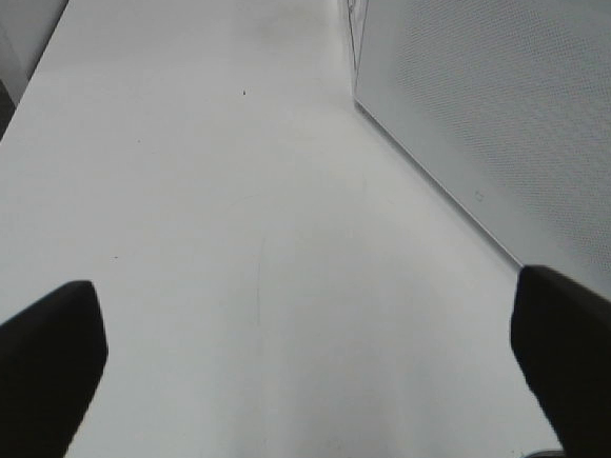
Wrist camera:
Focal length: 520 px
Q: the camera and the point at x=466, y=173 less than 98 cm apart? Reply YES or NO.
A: YES
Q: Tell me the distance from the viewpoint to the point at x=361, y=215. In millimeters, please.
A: Roughly 456 mm.
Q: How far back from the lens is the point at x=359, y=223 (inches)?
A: Somewhere near 17.7 in.
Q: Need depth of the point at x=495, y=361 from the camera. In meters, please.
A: Roughly 0.380 m from the viewpoint.
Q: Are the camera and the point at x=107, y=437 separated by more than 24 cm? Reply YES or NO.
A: YES
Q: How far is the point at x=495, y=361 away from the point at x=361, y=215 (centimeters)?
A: My estimate is 15.9 cm.
